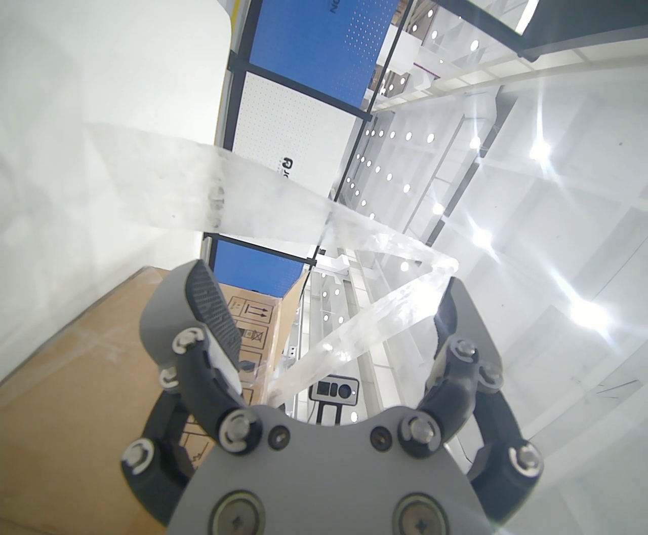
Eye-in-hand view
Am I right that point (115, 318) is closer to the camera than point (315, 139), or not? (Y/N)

Y

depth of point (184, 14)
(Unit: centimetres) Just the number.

18.9

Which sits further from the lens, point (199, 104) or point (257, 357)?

point (199, 104)

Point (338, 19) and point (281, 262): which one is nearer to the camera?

point (338, 19)

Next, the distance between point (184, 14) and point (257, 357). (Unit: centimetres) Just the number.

30.6

